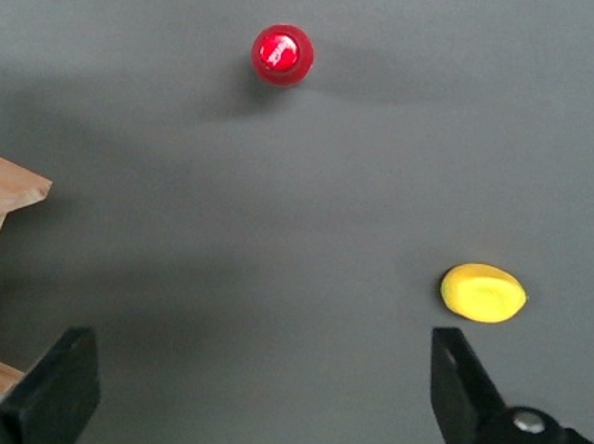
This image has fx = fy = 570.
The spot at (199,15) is 0.0 inches above the table.
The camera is 23.4 inches above the table.
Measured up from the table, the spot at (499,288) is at 1.6 inches.
